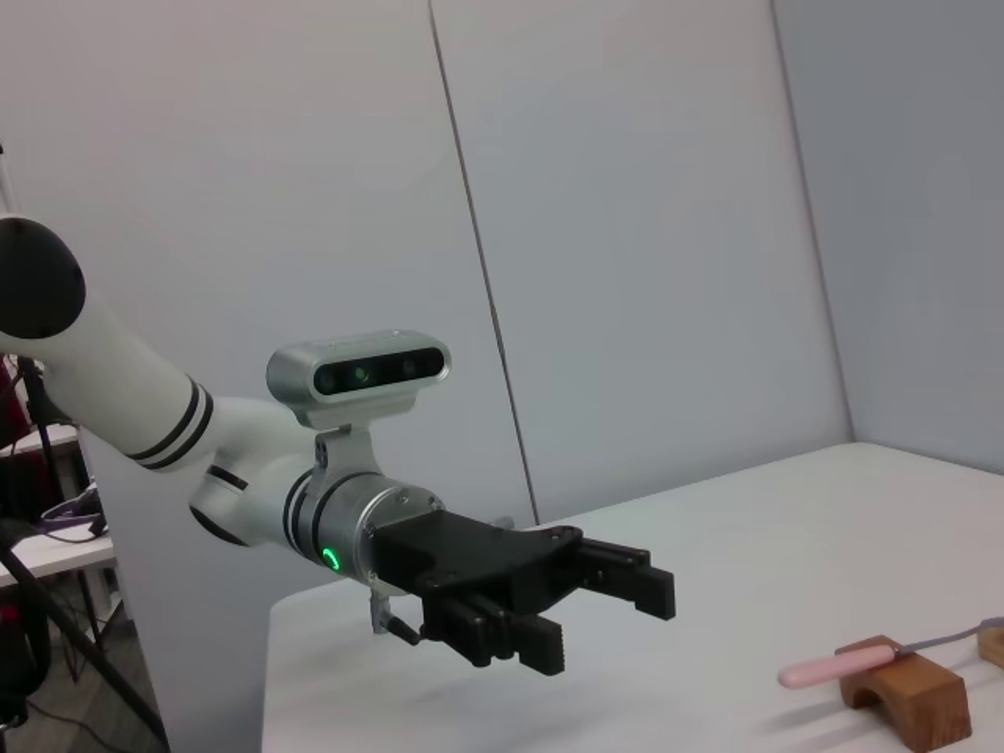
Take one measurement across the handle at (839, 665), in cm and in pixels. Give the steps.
Real size: about 5.9 cm
Edges: (778, 681), (894, 652)
Size in the image = sqrt((894 - 778)^2 + (681 - 652)^2) = 120 px
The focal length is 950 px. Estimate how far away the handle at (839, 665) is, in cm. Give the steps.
Distance from the camera = focal length * real size / size in the image = 950 * 5.9 / 120 = 46.7 cm
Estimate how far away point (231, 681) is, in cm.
87.3
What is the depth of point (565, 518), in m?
0.919
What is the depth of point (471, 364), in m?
0.904
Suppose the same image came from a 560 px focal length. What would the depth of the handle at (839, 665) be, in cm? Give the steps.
Distance from the camera = focal length * real size / size in the image = 560 * 5.9 / 120 = 27.5 cm
